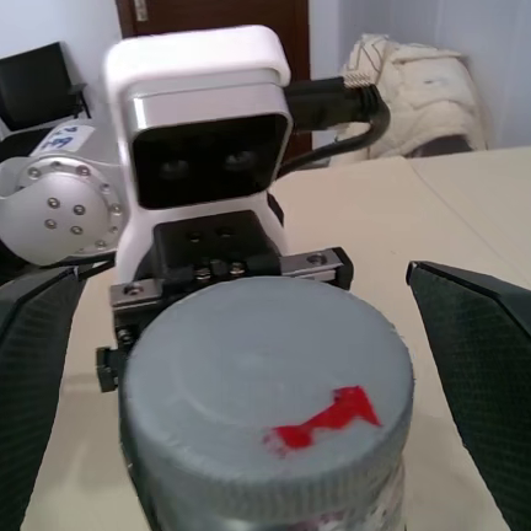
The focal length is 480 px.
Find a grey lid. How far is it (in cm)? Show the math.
Pixel: (267, 407)
Edge pixels: (119, 406), (412, 406)
Apparent size = 412 - 119 = 293 px
Actual size ~ 4.4 cm
Depth = focal length * actual size / apparent size = 480 * 4.4 / 293 = 7.2 cm
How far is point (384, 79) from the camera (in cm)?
116.4
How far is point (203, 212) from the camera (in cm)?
15.6
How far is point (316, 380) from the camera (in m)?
0.071
